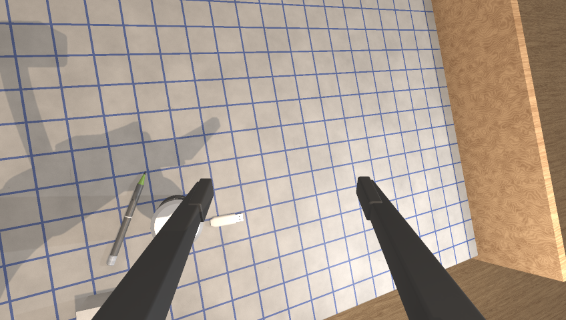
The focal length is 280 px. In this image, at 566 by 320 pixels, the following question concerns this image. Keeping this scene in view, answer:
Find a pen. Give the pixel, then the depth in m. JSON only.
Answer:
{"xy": [126, 222], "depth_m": 0.390}

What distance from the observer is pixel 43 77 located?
37.7 centimetres

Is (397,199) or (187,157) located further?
(397,199)

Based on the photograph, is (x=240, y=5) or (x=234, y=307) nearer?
(x=234, y=307)

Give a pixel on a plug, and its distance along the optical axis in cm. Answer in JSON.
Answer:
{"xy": [226, 219], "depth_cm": 43.9}

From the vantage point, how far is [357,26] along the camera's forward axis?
56.9 centimetres

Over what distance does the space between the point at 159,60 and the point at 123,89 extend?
68mm

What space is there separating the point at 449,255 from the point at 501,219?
0.127 m

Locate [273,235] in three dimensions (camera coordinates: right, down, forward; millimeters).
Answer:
(-16, 126, 473)

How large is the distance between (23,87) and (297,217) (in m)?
0.430

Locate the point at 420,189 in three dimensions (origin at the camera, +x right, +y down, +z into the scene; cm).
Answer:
(28.9, 6.1, 59.5)

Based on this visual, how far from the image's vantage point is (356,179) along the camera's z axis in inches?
21.25

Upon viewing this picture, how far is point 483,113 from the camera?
22.90 inches

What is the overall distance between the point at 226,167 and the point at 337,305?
317mm

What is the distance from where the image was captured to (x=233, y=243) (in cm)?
44.9

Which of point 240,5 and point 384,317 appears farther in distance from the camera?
point 384,317

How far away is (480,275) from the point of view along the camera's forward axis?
171.4 cm

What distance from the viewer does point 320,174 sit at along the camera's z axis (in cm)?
51.4

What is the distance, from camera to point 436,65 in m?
0.639
